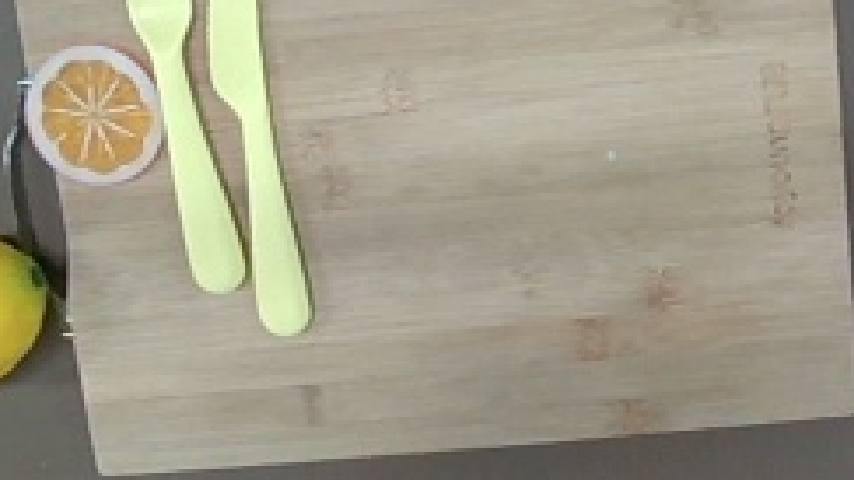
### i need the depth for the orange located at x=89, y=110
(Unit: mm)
555 mm

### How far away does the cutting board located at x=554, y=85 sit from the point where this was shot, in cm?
55.5 cm

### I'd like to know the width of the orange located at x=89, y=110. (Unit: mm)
56 mm

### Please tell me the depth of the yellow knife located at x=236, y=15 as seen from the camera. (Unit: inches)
21.6 in

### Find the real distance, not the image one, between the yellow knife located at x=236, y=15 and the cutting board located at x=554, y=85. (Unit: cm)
13.2 cm

